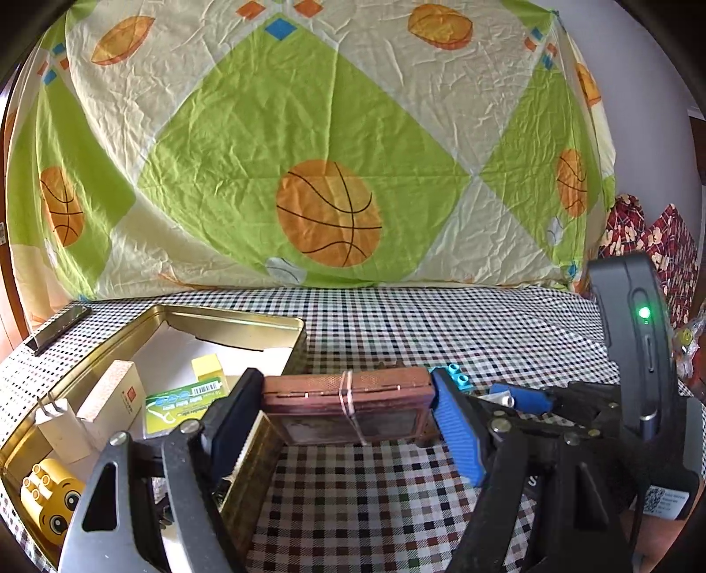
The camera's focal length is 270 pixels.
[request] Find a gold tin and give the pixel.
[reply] (x=273, y=321)
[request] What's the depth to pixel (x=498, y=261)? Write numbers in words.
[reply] four hundred fifty millimetres
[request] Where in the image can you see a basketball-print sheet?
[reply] (x=309, y=132)
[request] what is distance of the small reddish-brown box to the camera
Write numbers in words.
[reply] one hundred millimetres
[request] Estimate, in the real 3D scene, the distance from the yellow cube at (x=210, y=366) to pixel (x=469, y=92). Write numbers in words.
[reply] five hundred twenty-nine millimetres
